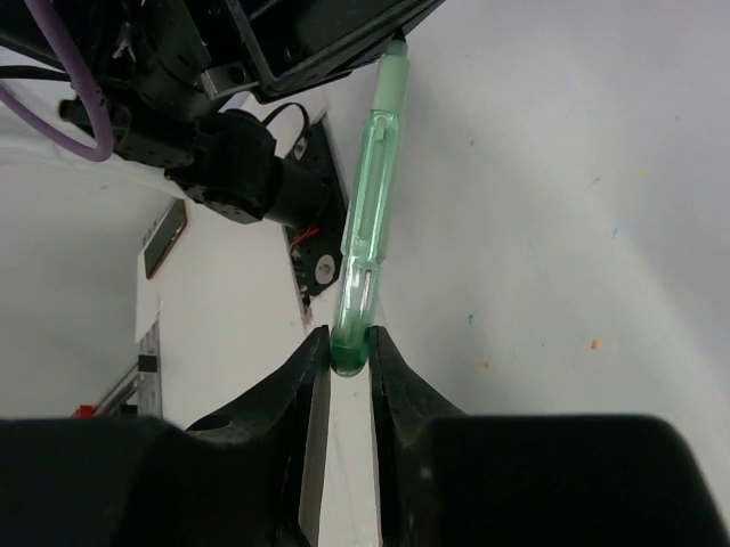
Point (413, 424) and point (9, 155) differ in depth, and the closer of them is point (413, 424).
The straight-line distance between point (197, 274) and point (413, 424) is 68.2 centimeters.
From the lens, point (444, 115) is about 37.1 centimeters away.
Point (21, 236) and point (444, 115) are 84.0 centimeters apart.
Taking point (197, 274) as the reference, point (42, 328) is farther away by 29.7 centimeters.
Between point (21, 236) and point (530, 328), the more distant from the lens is point (21, 236).
